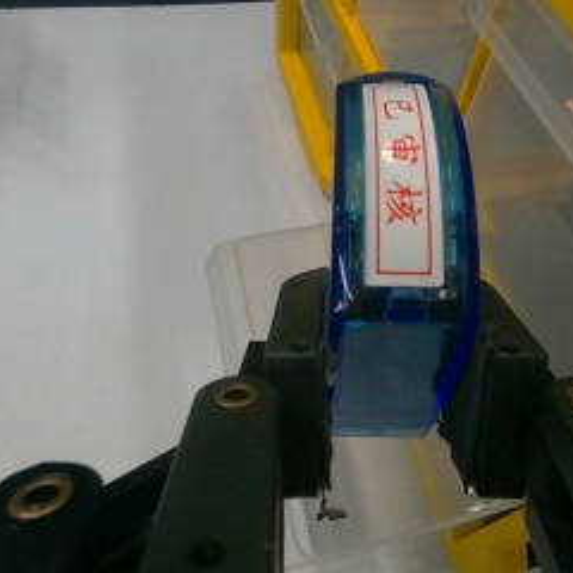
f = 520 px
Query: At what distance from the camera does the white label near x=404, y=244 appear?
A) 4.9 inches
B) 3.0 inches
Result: B) 3.0 inches
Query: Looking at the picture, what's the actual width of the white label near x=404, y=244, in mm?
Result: 11 millimeters.
